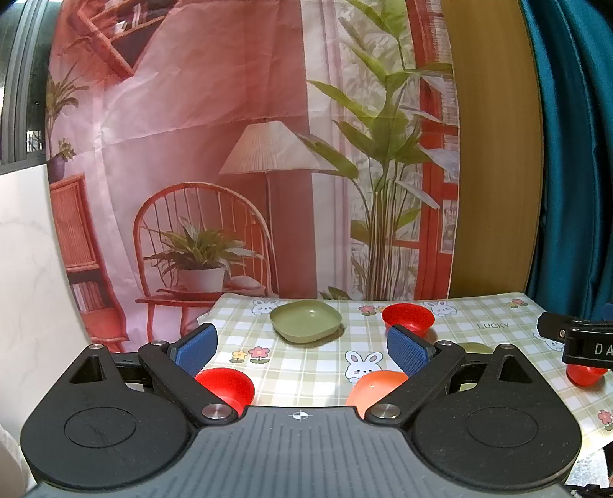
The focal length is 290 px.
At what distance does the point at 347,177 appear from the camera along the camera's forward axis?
2.135 feet

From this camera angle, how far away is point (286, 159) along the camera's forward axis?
631 mm

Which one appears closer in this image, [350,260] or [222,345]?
[222,345]

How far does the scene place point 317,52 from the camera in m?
0.524

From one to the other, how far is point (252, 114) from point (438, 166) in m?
0.460

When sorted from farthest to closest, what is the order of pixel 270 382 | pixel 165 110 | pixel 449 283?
pixel 449 283 → pixel 165 110 → pixel 270 382

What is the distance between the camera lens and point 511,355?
0.074 metres

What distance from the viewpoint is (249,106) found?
0.574 meters

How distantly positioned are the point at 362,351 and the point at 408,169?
0.433 m

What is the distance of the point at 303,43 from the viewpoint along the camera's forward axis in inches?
20.20

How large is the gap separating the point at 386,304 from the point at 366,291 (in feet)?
0.294

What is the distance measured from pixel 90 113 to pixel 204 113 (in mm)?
354

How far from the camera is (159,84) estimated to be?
0.533 meters

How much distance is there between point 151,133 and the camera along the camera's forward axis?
22.86 inches

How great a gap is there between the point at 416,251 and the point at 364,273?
15.3 cm

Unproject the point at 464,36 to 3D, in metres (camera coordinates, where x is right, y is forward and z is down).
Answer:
(0.411, 0.472, -0.553)

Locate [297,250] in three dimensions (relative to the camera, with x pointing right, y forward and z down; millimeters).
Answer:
(-14, 737, -14)

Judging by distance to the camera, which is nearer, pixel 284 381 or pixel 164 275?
pixel 284 381

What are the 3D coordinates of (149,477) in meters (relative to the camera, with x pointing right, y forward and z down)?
(-0.027, 0.034, 0.040)

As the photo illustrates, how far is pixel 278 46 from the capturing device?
51.6 cm

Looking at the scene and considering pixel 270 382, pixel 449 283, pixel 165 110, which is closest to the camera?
pixel 270 382

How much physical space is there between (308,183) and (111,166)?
0.521m
